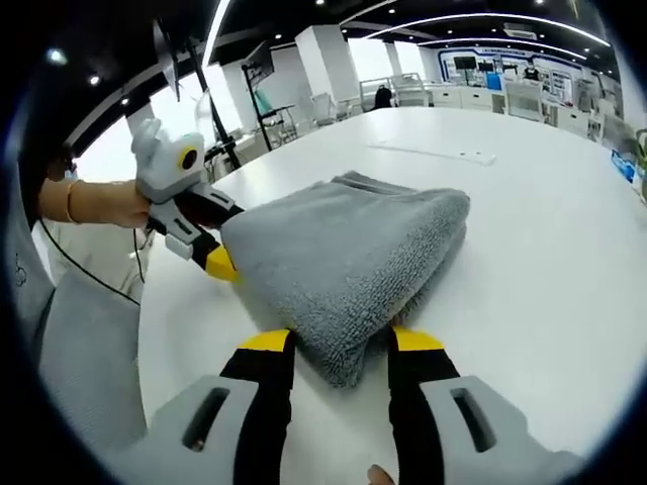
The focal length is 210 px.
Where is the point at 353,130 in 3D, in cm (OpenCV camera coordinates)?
(6.5, -35.9, 66.7)

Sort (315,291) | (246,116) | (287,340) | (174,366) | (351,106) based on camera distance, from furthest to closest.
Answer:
(246,116) → (351,106) → (174,366) → (315,291) → (287,340)

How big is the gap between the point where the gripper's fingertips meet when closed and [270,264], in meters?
0.07

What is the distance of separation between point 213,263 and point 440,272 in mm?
201

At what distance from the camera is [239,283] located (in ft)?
0.71

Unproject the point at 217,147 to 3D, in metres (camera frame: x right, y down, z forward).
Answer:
(-0.457, -0.349, 0.697)

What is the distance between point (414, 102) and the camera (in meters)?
2.27

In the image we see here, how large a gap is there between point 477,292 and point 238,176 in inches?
27.43

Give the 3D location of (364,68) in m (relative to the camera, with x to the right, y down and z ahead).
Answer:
(0.764, -4.259, 4.153)

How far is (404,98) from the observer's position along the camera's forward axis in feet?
7.60

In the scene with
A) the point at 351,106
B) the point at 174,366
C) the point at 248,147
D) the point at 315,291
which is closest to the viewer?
the point at 315,291

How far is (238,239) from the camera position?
0.594ft

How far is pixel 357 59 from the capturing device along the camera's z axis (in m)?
3.98

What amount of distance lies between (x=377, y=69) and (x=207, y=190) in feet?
20.08

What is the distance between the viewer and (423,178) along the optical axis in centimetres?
28.6

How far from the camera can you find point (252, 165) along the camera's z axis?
69.3 cm

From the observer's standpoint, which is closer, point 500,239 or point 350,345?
point 350,345

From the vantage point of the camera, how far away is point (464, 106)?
182.2 centimetres

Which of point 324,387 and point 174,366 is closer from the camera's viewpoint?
point 324,387

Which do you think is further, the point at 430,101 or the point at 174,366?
the point at 430,101

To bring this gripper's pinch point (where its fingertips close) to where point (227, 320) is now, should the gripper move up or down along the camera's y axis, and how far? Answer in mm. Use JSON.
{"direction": "down", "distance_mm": 28}

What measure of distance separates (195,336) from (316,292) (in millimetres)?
161

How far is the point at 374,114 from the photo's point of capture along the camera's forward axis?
2.887ft

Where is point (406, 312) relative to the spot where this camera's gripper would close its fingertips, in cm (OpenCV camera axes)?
(4.1, 0.0, 1.4)

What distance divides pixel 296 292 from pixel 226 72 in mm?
5478

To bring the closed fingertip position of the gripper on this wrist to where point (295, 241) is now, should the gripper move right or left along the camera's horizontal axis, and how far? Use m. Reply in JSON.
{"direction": "left", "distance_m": 0.040}
